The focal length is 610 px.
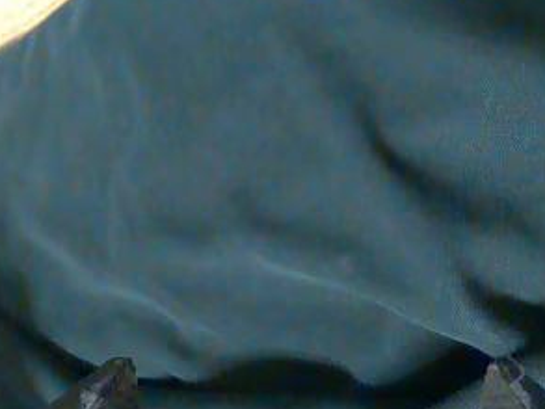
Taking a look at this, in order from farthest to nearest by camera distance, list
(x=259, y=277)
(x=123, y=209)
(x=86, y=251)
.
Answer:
(x=86, y=251) > (x=123, y=209) > (x=259, y=277)

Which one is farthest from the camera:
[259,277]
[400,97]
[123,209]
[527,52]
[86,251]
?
[86,251]

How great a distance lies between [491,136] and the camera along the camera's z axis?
0.176 meters

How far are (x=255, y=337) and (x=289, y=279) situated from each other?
1.25 inches

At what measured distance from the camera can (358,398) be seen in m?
0.222

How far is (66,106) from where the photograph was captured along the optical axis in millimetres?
292

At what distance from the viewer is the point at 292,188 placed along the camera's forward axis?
22.1cm

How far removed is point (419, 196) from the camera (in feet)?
0.635

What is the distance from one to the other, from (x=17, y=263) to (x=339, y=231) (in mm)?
207

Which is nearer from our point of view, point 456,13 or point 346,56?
point 456,13

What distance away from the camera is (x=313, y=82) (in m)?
0.209

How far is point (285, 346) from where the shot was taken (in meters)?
0.237

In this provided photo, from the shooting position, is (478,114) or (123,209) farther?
(123,209)

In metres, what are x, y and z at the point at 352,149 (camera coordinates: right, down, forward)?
(0.028, -0.019, 0.204)

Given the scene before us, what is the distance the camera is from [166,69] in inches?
9.72

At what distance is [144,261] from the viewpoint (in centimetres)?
27.4

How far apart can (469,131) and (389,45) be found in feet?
0.122

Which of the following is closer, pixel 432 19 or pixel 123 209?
pixel 432 19

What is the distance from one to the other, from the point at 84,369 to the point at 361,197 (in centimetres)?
19.0

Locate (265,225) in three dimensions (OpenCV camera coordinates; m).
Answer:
(-0.002, 0.008, 0.231)

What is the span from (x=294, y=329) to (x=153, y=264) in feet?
0.243

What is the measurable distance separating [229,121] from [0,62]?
157 millimetres

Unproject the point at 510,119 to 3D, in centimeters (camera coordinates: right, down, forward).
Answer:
(7.1, -2.5, 17.3)
